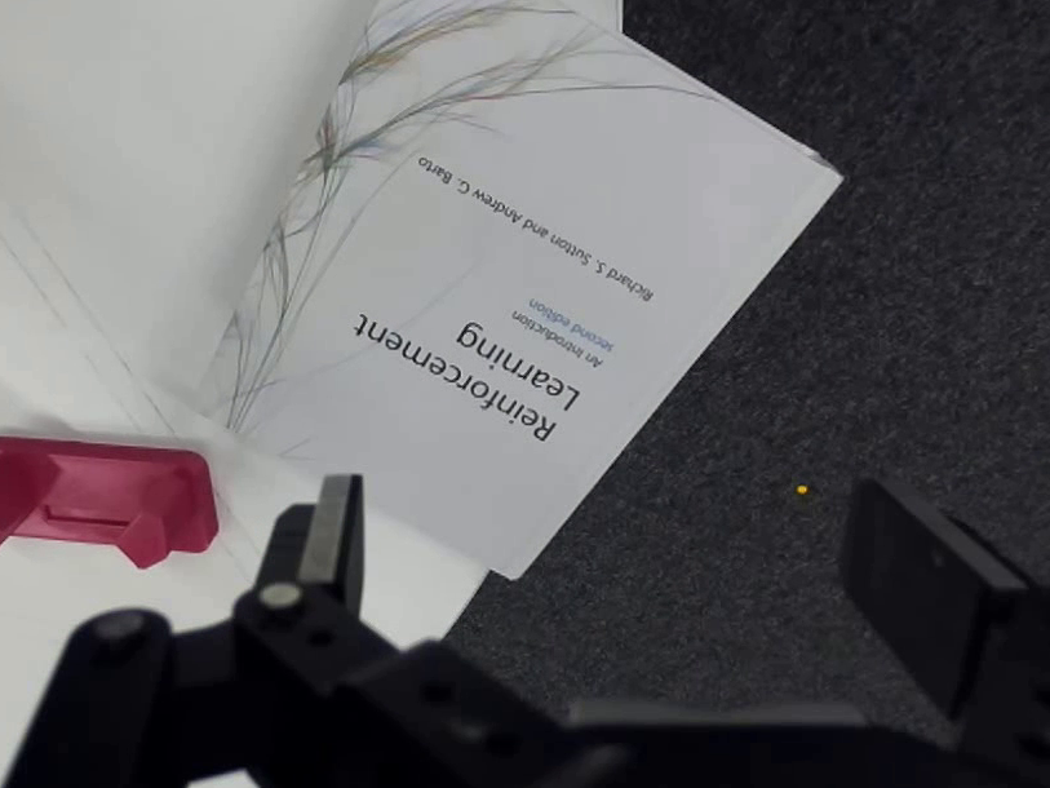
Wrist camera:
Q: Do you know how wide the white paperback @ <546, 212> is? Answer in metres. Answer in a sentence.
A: The real width of the white paperback @ <546, 212> is roughly 0.180 m.
